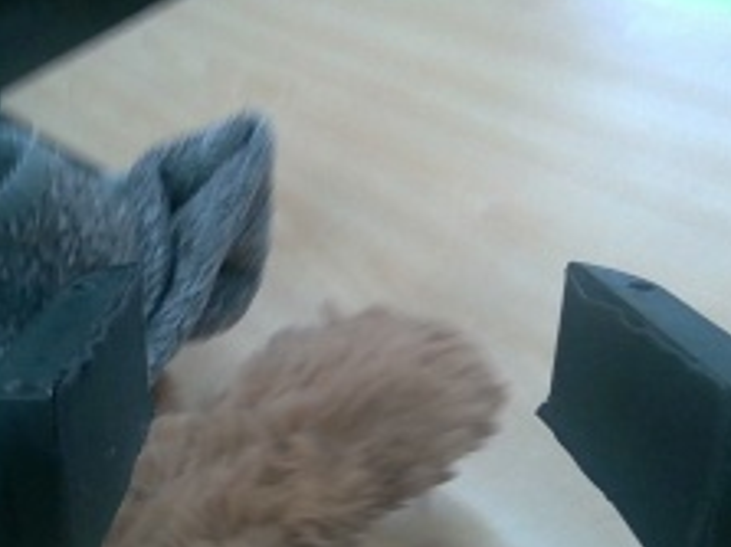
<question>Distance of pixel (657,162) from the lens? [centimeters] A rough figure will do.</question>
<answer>34 cm.</answer>
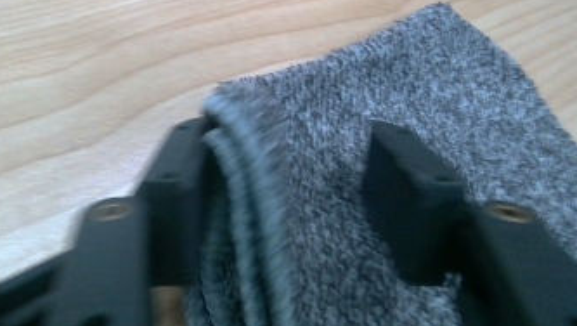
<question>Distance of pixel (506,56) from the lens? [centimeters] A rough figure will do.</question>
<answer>15 cm.</answer>
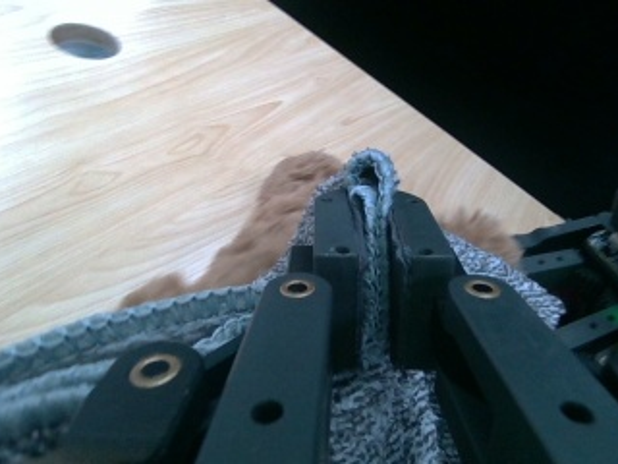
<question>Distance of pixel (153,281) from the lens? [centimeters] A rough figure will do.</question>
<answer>24 cm.</answer>
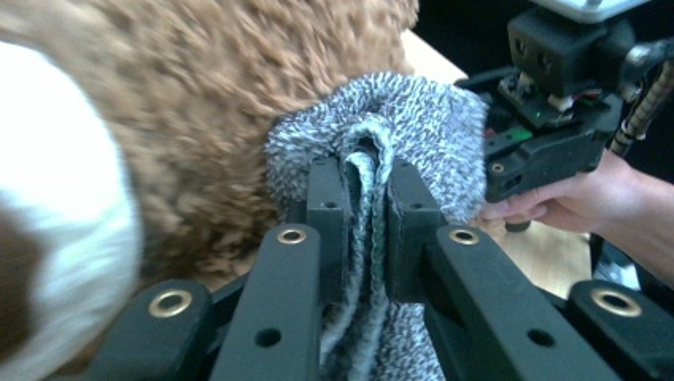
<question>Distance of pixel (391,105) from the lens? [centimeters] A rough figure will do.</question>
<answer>11 cm.</answer>
